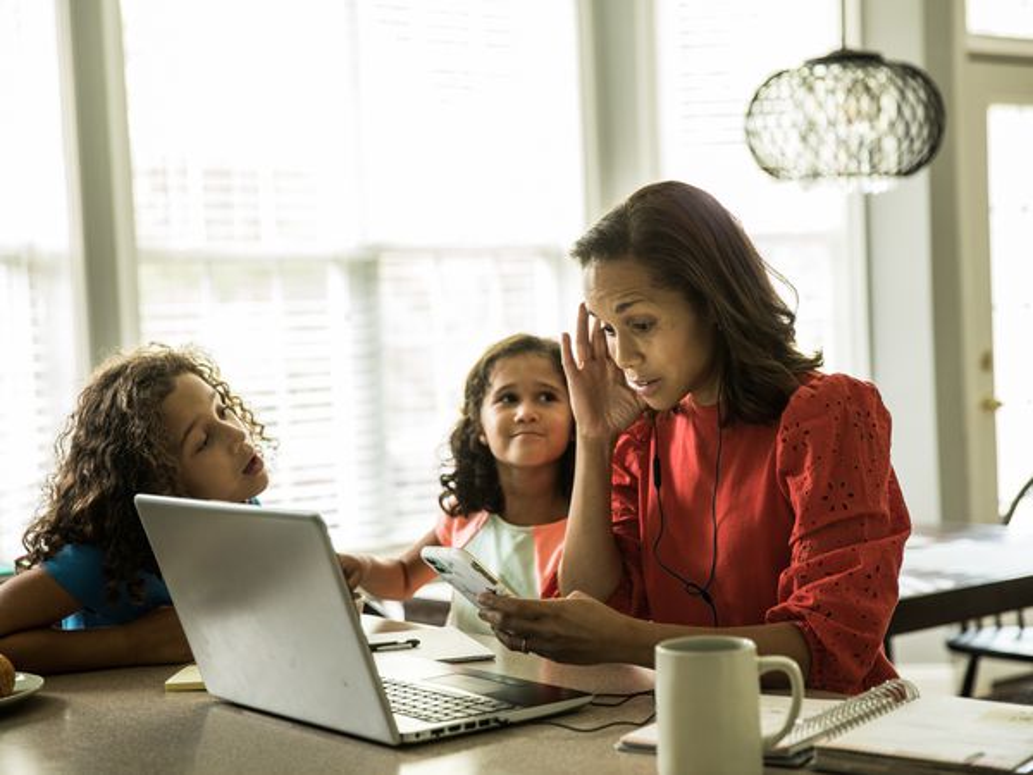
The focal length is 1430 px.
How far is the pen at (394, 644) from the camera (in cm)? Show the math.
Edge pixels: (369, 647), (420, 642)
Real size across the view ≈ 7.3 cm
Apparent size = √((420 - 369)² + (647 - 642)²) = 51 px
Distance from the camera = focal length · real size / apparent size = 1430 · 7.3 / 51 = 204.7 cm
